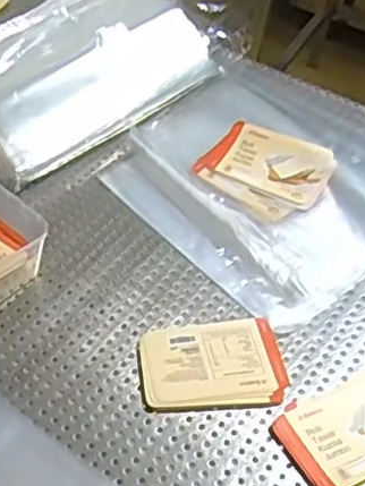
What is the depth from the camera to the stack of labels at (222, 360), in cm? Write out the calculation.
Opposite edges: (140, 376), (282, 359)
True span across the view ≈ 14.2 cm
Span in pixels = sqrt((282 - 140)^2 + (376 - 359)^2) = 143 px
Focal length ≈ 670 px
Depth = focal length * true span / span in pixels = 670 * 14.2 / 143 = 66.5 cm
